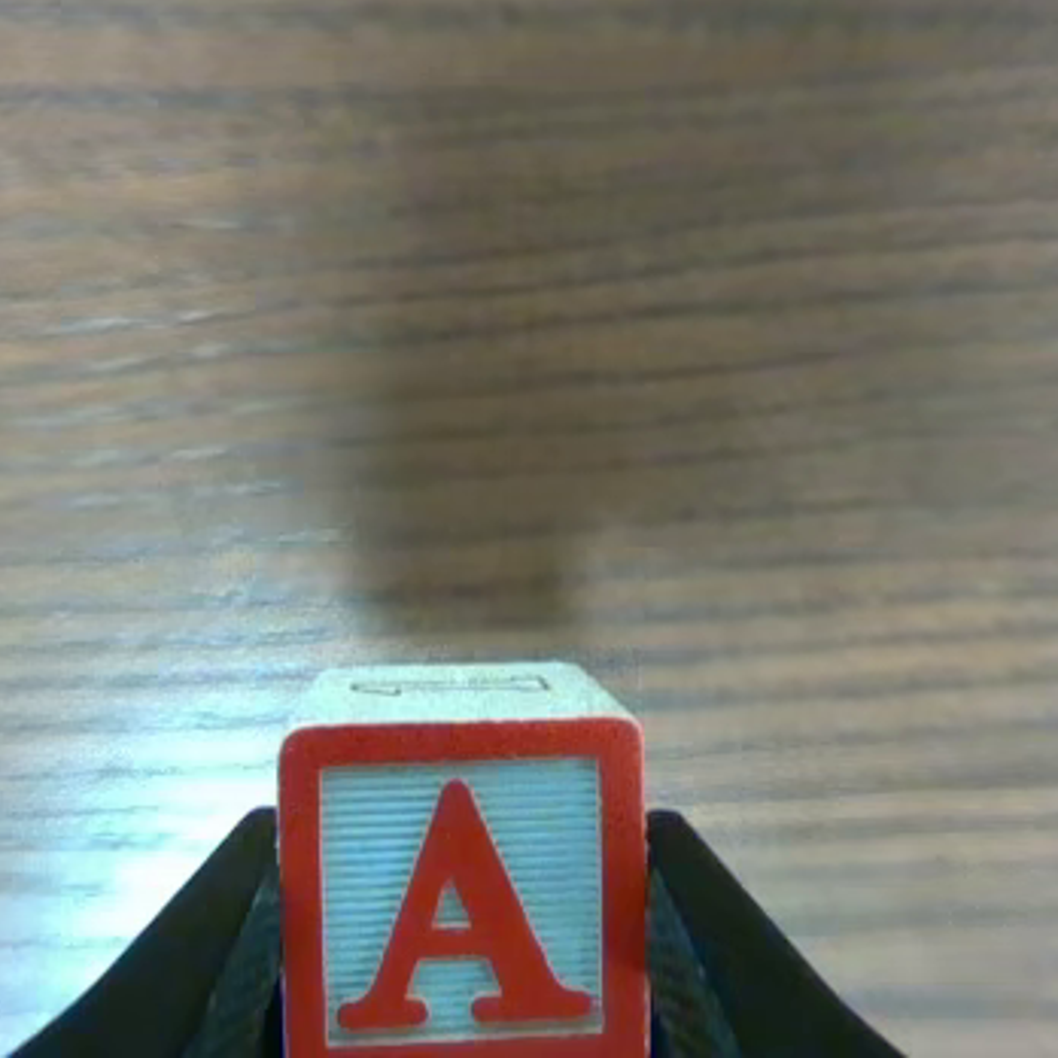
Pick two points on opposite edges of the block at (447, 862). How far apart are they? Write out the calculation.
Physical size ≈ 2.8 cm
Edge pixels: (280, 865), (642, 859)
Size in the image = sqrt((642 - 280)^2 + (865 - 859)^2) = 362 px
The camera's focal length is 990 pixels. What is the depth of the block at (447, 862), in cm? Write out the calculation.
Distance from the camera = focal length * physical size / size in the image = 990 * 2.8 / 362 = 7.7 cm
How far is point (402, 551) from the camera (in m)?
0.136
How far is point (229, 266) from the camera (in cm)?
13.3
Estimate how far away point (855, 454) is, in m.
0.133
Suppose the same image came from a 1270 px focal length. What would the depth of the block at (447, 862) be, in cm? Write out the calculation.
Distance from the camera = focal length * physical size / size in the image = 1270 * 2.8 / 362 = 9.8 cm
